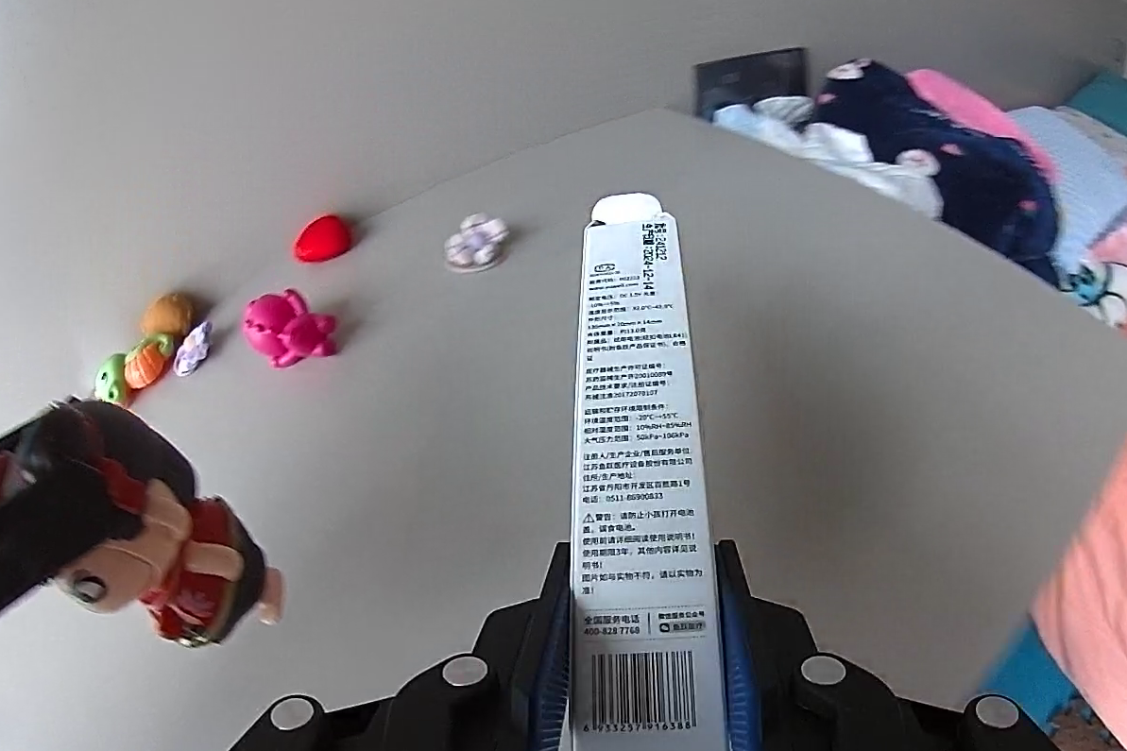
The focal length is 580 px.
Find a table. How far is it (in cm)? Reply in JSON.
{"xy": [834, 444], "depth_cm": 23.3}
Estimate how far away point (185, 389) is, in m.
0.30
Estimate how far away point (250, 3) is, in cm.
25.0
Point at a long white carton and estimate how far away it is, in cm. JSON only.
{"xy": [633, 482], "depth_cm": 11.3}
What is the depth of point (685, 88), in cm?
52.2
